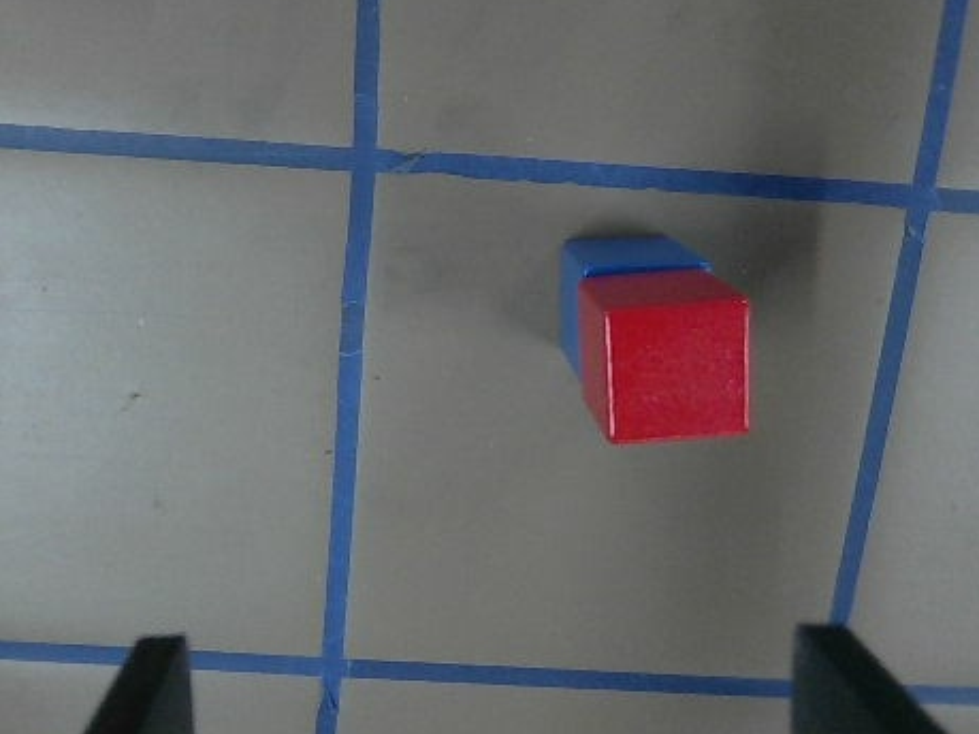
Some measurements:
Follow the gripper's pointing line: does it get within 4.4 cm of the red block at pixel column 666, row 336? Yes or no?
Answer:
no
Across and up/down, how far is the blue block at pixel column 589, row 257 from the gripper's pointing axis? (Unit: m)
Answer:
right 0.058 m and up 0.046 m
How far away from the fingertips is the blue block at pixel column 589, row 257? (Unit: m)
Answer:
0.250 m
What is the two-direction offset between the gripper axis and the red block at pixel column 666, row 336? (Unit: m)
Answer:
right 0.073 m and up 0.024 m
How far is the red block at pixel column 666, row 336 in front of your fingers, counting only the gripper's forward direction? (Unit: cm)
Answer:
17.9 cm
